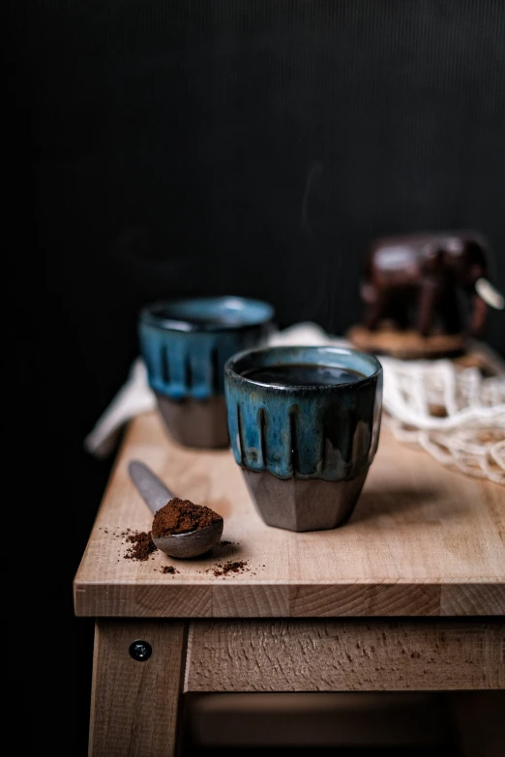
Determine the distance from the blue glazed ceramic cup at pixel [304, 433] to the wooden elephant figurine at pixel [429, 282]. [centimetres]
around 36.3 centimetres

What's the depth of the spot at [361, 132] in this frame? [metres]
around 1.074 metres

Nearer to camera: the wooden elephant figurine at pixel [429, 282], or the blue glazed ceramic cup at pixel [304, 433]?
the blue glazed ceramic cup

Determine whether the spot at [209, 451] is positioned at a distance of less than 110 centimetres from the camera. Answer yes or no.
yes

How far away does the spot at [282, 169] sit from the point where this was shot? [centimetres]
around 108.2 centimetres

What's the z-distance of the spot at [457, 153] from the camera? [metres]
around 1.082 metres

